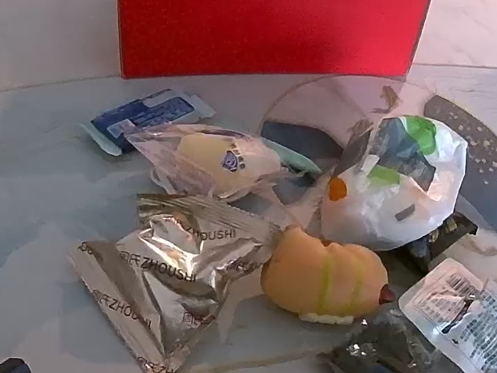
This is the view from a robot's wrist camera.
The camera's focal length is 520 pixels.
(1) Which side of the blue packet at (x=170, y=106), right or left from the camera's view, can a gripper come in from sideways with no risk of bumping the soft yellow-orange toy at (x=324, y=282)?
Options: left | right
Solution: left
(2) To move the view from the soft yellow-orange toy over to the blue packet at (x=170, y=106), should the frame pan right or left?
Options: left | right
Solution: left
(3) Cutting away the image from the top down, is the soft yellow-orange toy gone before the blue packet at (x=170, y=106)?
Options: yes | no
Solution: no
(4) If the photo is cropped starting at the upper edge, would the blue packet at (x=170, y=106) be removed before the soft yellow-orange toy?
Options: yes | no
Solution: yes
